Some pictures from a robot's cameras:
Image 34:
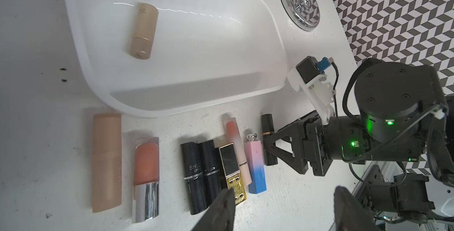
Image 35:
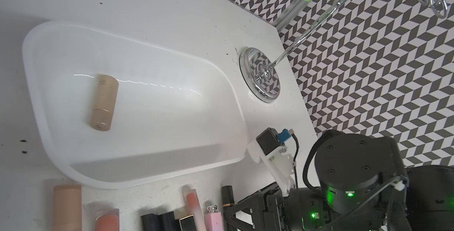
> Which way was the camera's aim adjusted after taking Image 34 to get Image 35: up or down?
up
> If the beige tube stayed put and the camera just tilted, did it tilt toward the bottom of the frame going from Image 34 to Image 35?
no
